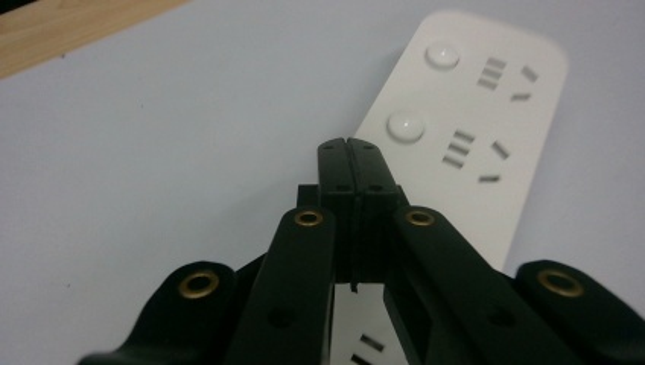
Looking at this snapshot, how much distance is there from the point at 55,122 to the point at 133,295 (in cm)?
11.7

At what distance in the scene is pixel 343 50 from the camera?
7.65 inches

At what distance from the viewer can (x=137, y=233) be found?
15.5cm

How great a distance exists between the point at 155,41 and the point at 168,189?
0.11m

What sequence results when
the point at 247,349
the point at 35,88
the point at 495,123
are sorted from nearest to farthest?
the point at 247,349 → the point at 495,123 → the point at 35,88

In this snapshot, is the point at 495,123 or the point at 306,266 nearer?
the point at 306,266

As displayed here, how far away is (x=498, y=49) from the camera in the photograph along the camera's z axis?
0.488 feet

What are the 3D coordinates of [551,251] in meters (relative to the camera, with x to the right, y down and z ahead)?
(0.098, 0.030, 0.141)

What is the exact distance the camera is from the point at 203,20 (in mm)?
214

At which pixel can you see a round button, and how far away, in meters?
(405, 126), 0.134 meters

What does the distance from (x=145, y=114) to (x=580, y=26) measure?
25.7cm

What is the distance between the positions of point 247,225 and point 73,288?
0.08m

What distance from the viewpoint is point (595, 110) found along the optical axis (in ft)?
0.55

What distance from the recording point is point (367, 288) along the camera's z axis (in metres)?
0.10

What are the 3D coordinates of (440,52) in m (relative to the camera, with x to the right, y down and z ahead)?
(0.053, -0.059, 0.149)

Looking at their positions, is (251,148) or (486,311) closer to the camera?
(486,311)

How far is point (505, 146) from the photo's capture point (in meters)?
0.13

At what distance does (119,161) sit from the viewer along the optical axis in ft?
0.56
